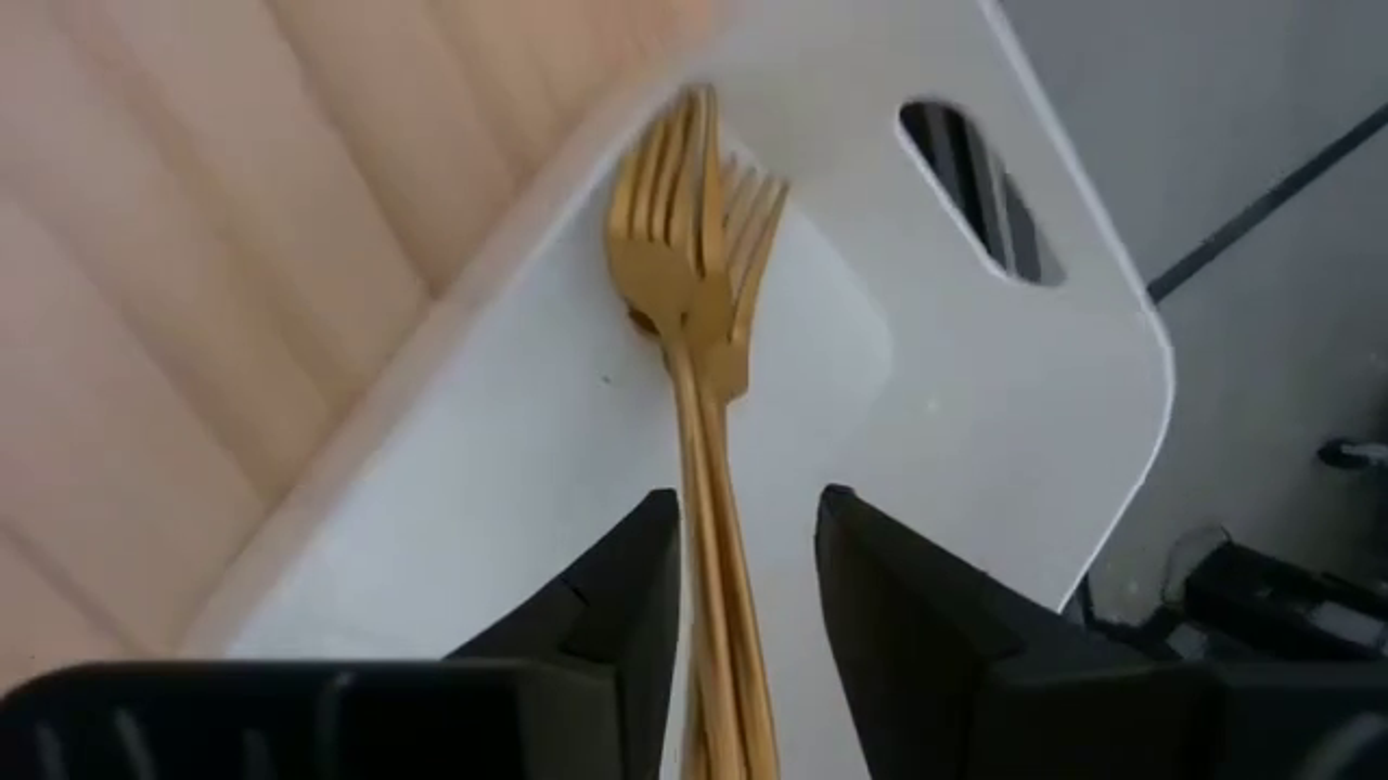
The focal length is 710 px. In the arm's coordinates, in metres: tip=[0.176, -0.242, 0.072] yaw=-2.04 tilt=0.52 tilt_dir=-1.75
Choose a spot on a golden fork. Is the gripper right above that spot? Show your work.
Golden fork: pixel (653, 245)
Where the gripper would land: (582, 410)
Error right in the picture ≈ 0.014 m
Error up in the picture ≈ 0.039 m
Picture right, in the arm's axes = (cos(yaw), sin(yaw)) = (cos(-2.04), sin(-2.04)) = (-0.452, -0.892)
Picture up, in the arm's axes = (-sin(yaw), cos(yaw)) = (0.892, -0.452)
Move = error right * picture right + error up * picture up = 0.014 * (-0.452, -0.892) + 0.039 * (0.892, -0.452) = (0.028, -0.030) m
Goal = tip + move = (0.176, -0.242) + (0.028, -0.030) = (0.204, -0.272) m
Distance to move = sqrt(0.028^2 + (-0.030)^2) = 0.041 m
Lined up (within 0.02 m)? 0.041 >= 0.02, so no
